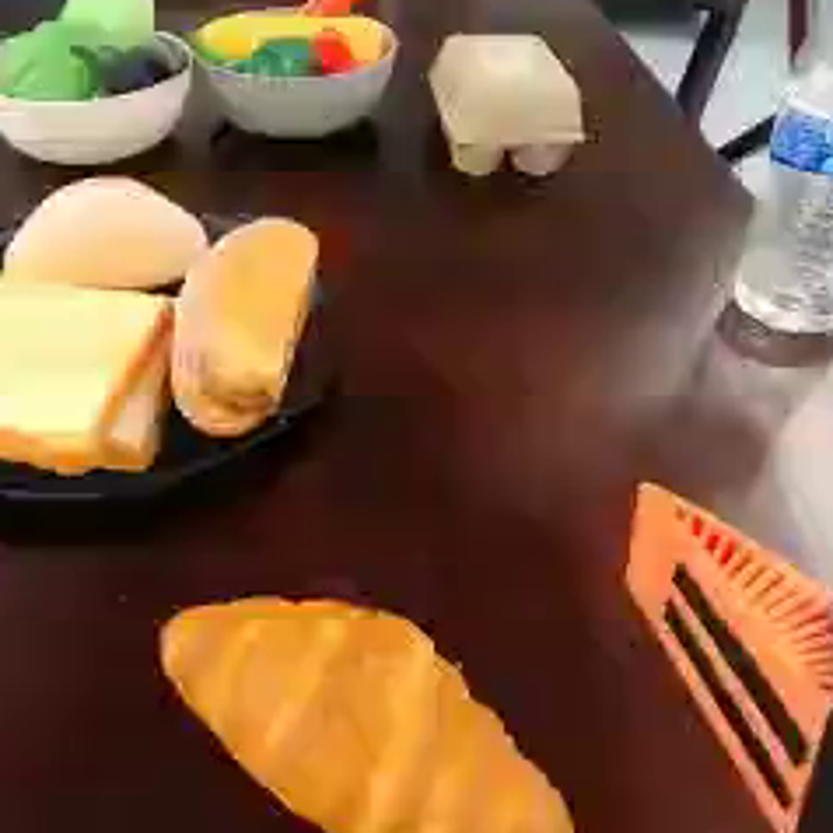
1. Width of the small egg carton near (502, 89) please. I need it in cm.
Roughly 9.7cm.
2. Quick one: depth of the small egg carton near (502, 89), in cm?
Roughly 58.8cm.
